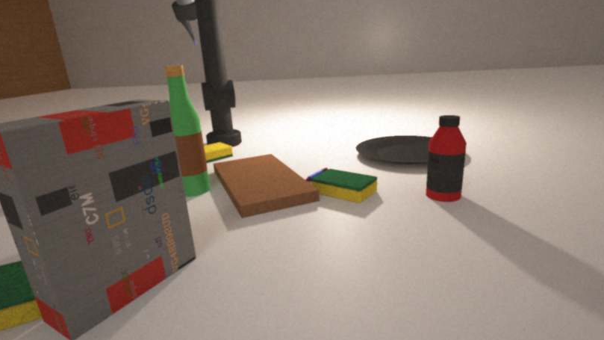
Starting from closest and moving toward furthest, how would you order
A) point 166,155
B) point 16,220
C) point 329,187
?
point 16,220
point 166,155
point 329,187

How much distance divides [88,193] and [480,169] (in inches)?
26.27

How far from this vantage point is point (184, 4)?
113.7 centimetres

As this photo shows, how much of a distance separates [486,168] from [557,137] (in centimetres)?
32.6

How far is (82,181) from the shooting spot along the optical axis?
0.318 metres

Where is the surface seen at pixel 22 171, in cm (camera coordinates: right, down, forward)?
(-22.3, 0.1, 27.6)

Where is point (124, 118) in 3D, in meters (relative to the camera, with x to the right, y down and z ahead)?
(-0.175, -0.051, 0.346)

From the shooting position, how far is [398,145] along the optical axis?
2.912 feet

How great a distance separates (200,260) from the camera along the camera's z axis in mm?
449

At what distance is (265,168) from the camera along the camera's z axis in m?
0.720

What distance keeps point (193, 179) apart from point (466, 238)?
45.2 centimetres

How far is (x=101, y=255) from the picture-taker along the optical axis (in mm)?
341

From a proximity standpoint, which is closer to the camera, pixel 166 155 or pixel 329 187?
pixel 166 155

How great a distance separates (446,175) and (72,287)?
50.7 cm

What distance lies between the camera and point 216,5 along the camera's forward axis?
2.875 feet

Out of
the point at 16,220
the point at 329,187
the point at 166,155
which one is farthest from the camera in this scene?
the point at 329,187

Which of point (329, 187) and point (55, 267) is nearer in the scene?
point (55, 267)

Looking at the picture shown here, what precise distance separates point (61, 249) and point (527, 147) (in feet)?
2.935

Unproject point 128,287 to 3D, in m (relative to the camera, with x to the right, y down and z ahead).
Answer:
(-0.184, 0.125, 0.372)

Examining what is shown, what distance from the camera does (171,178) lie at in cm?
40.4

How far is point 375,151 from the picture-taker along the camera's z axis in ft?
2.779

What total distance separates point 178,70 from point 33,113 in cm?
182.4

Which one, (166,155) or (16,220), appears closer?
(16,220)
